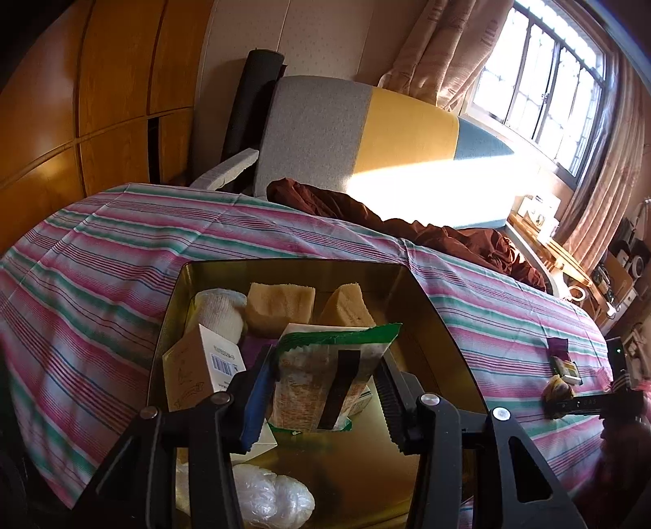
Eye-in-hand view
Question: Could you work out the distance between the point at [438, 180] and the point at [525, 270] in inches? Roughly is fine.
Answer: About 19 inches, straight-line.

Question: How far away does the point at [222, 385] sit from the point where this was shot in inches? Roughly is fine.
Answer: I'd estimate 5 inches.

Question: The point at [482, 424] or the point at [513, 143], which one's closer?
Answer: The point at [482, 424] is the nearer one.

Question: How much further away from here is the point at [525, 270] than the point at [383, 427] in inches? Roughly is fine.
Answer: About 17 inches.

